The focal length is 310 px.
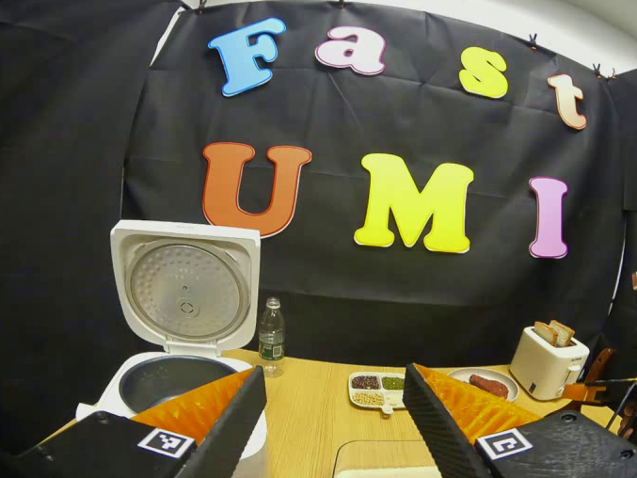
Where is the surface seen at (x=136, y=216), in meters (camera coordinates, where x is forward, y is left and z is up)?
(0.769, 0.537, 0.074)

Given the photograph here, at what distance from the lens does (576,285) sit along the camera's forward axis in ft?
2.298

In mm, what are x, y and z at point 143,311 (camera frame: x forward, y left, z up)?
(406, 280, -128)

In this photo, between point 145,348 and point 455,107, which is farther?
point 145,348

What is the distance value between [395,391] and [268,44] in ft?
3.727

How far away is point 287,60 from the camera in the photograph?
758 mm

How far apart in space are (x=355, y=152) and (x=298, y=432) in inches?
29.75

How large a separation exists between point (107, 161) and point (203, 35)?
563 mm

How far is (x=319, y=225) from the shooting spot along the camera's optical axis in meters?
0.790

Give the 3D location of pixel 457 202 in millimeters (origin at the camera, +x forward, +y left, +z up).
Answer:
(769, -386, 117)

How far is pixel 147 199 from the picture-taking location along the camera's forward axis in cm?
76.8

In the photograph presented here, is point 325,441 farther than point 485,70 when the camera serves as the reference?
No

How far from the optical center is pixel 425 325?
0.797m

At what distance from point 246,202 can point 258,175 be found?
0.089m

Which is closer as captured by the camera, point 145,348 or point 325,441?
point 325,441

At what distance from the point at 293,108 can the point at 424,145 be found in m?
0.388

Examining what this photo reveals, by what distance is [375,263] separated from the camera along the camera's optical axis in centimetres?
79.2

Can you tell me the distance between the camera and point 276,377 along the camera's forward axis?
0.634 m

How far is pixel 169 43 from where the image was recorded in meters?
0.730

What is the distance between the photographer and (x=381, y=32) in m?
0.728

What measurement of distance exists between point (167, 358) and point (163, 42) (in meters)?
1.080
